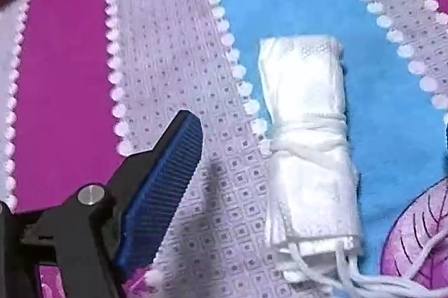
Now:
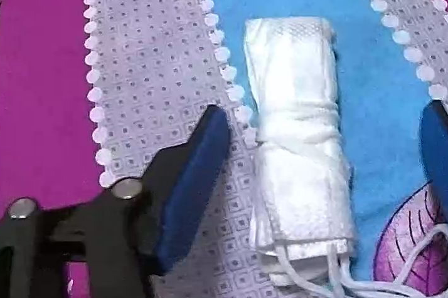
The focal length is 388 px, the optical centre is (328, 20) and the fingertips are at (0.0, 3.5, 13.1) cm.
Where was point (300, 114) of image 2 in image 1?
[311, 124]
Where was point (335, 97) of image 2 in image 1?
[343, 109]
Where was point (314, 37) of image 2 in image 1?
[323, 53]
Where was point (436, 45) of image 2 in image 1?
[438, 57]
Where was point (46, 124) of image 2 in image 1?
[72, 139]
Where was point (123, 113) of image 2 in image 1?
[147, 127]
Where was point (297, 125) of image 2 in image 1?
[308, 135]
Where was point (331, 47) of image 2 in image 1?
[339, 62]
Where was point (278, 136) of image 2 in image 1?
[291, 145]
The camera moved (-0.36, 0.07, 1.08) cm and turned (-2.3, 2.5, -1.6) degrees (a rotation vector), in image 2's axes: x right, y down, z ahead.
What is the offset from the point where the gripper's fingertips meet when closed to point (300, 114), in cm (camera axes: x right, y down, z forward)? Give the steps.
Match in image 1: (311, 124)
Lens distortion: small
Without the rotation = (311, 124) rotated by (2.3, -2.5, 1.6) degrees = (292, 107)
Shift in x = 292 - 300 = -8 px, too small to triangulate
Estimated depth ~ 11.6 cm
Right of the camera = (x - centre x) * depth / focal length = (300 - 328) * 11.6 / 388 = -0.8 cm
Down from the camera = (y - centre y) * depth / focal length = (114 - 20) * 11.6 / 388 = 2.8 cm
From the fingertips = (right, down, depth) - fingertips = (-0.8, 2.8, 11.6) - (0.0, 3.5, 13.1) = (-0.8, -0.7, -1.5) cm
Between the fingers? yes
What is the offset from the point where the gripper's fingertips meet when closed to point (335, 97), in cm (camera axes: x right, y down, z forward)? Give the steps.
Match in image 1: (343, 109)
Lens distortion: small
Without the rotation = (343, 109) rotated by (2.3, -2.5, 1.6) degrees = (324, 93)
Shift in x = 324 - 335 = -11 px
Pixels from centre = 324 - 328 = -4 px
Depth = (focal length * move right - pixels from centre * move ahead) / shift = (388 * (-0.36) - (-4) * 1.08) / (-11) = (-139.68 - (-4.32)) / (-11) = -135.36 / (-11) = 12.3 cm
Right of the camera = (x - centre x) * depth / focal length = (335 - 328) * 12.3 / 388 = 0.2 cm
Down from the camera = (y - centre y) * depth / focal length = (97 - 20) * 12.3 / 388 = 2.4 cm
From the fingertips = (right, down, depth) - fingertips = (0.2, 2.4, 12.3) - (0.0, 3.5, 13.1) = (0.2, -1.1, -0.8) cm
Between the fingers? maybe
